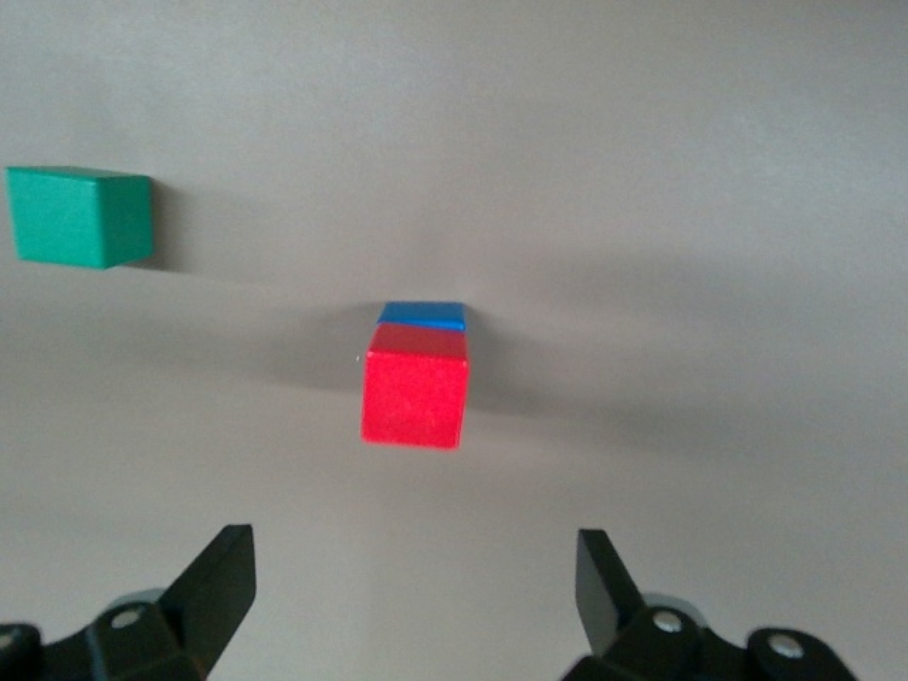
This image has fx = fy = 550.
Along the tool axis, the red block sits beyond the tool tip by 0.112 meters.
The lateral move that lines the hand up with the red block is 0.009 meters to the left.
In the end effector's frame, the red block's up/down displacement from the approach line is 0.025 meters up.
